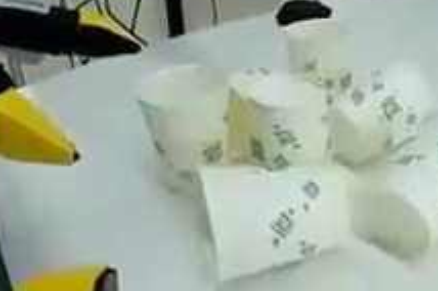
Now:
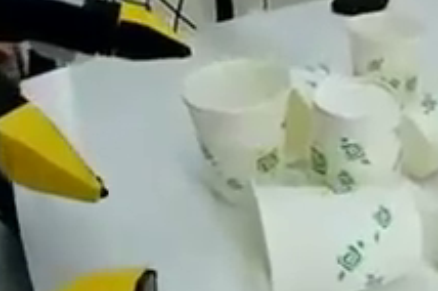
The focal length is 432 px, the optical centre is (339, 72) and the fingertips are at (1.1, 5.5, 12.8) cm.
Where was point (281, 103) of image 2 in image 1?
[222, 99]
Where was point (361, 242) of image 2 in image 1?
[291, 210]
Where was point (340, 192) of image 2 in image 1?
[273, 171]
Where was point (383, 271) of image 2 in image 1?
[315, 240]
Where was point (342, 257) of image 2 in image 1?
[275, 223]
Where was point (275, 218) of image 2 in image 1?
[217, 197]
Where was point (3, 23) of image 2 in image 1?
out of view
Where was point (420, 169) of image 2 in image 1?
[354, 157]
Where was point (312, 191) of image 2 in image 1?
[248, 171]
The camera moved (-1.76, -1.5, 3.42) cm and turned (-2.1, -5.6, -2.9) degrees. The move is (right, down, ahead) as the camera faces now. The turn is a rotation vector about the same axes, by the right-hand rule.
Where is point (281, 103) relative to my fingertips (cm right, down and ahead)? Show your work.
Match in image 1: (222, 99)
Lens distortion: small
With the camera's turn undone = (222, 99) rotated by (2.1, 5.6, 2.9) degrees = (266, 78)
Shift in y = 78 − 103 = -25 px
Pixels from centre = 78 − 72 = 6 px
Depth = (focal length × move down − pixels from centre × move ahead) ÷ shift = (432 × (-1.5) − 6 × 3.42) ÷ (-25) = (-648 − 20.52) ÷ (-25) = -668.52 ÷ (-25) = 26.7 cm
Right of the camera = (x − centre x) × depth ÷ focal length = (281 − 339) × 26.7 ÷ 432 = -3.6 cm
Down from the camera = (y − centre y) × depth ÷ focal length = (103 − 72) × 26.7 ÷ 432 = 1.9 cm
Offset = (right, down, depth) − fingertips = (-3.6, 1.9, 26.7) − (1.1, 5.5, 12.8) = (-4.7, -3.6, 13.9) cm
Between the fingers? no
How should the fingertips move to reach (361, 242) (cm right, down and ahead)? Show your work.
Match in image 1: (291, 210)
Lens distortion: noticeable, but triangulation still works here
With the camera's turn undone = (291, 210) rotated by (2.1, 5.6, 2.9) degrees = (327, 190)
Shift in y = 190 − 242 = -52 px
Pixels from centre = 190 − 72 = 118 px
Depth = (focal length × move down − pixels from centre × move ahead) ÷ shift = (432 × (-1.5) − 118 × 3.42) ÷ (-52) = (-648 − 403.56) ÷ (-52) = -1051.56 ÷ (-52) = 20.2 cm
Right of the camera ≈ 1.1 cm
Down from the camera ≈ 8.4 cm
Offset = (right, down, depth) − fingertips = (1.1, 8.4, 20.2) − (1.1, 5.5, 12.8) = (0.0, 2.9, 7.4) cm
Between the fingers? no
